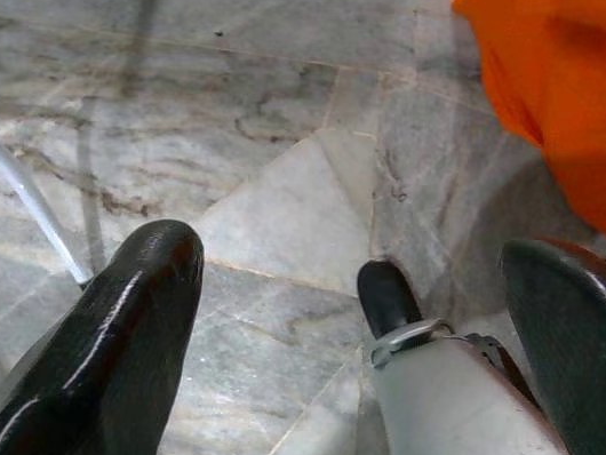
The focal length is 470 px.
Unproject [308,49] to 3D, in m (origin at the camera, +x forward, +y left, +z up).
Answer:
(0.666, -0.008, 0.257)

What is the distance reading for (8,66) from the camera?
2.446 feet

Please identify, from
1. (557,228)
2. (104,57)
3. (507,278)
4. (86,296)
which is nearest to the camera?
(86,296)

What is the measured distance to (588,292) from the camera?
0.07 m

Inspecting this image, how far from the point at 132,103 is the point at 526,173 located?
0.58 metres

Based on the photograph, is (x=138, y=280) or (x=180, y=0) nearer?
(x=138, y=280)

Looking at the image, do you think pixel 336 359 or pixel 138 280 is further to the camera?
pixel 336 359

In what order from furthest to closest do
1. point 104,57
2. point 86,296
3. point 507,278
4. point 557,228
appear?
point 104,57 → point 557,228 → point 507,278 → point 86,296

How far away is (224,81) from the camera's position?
2.245ft

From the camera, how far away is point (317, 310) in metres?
0.65

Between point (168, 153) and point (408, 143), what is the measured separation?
351mm

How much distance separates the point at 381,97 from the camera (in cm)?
64.6

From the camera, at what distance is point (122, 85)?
2.332ft

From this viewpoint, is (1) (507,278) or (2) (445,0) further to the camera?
(2) (445,0)

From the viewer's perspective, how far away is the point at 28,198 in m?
0.63

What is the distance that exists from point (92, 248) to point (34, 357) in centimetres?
70.5

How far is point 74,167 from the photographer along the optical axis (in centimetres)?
71.9

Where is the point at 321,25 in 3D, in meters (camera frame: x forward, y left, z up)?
(0.664, -0.028, 0.292)

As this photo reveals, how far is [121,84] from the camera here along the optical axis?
711 mm

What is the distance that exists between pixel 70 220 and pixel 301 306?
377 millimetres

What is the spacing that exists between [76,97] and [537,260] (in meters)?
0.78

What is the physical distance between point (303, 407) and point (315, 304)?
14.3cm

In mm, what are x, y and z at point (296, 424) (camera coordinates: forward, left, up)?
(645, 8, -274)
